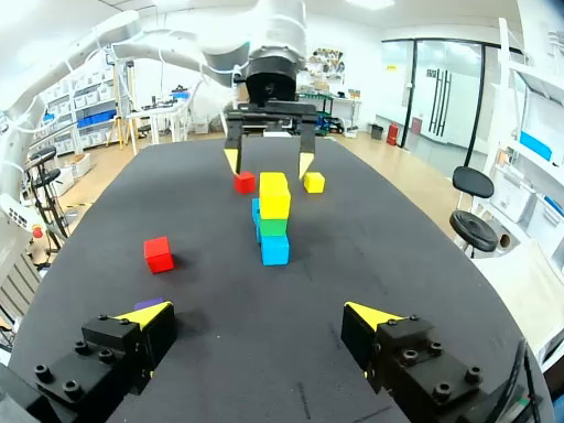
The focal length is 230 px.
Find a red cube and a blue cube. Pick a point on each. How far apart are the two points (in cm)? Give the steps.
Red cube: at (158, 255), depth ≈ 24.6 cm
Blue cube: at (275, 246), depth ≈ 27.0 cm
Offset across the image ≈ 13.6 cm
Depth offset = 27.0 − 24.6 = 2.4 cm
Straight-line distance = √(offset across the image² + depth offset²) = √(13.6² + 2.4²) = 13.8 cm
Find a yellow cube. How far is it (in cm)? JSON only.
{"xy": [315, 182], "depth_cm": 43.0}
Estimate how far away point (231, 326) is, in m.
0.210
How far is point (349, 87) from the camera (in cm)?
392.1
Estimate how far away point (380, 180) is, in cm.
52.0
